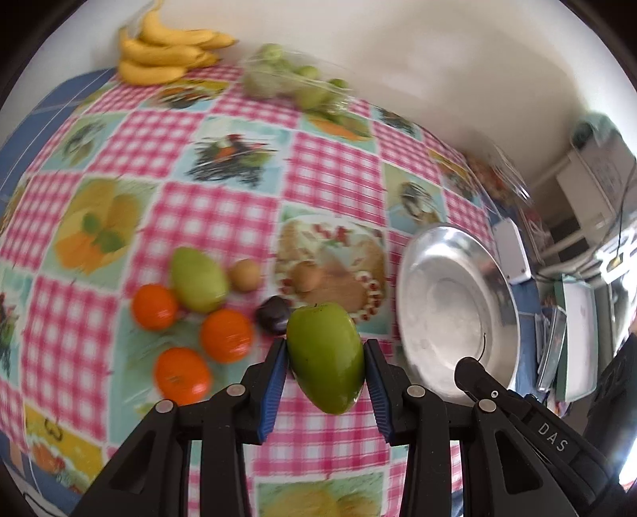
Input: Which side of the orange near (226, 331), left or right as the camera sees it, would you poke so that it slides farther from the green fruit near (323, 340)?
a. left
b. right
Output: b
Input: For someone facing the lens head-on, which arm, right or left, would have to reach across their body to touch the bowl near (456, 309)?
a. right
b. left
Output: a
Input: In 'from the camera, the green fruit near (323, 340) is on the ___ of the orange near (226, 331)', which option is incorrect, right or left?
a. left
b. right
Output: a
Input: If this scene were split into depth-ordered layers for compositing, would the layer for the green fruit near (323, 340) sit above the layer for the orange near (226, 331)?
a. yes
b. no
Output: a
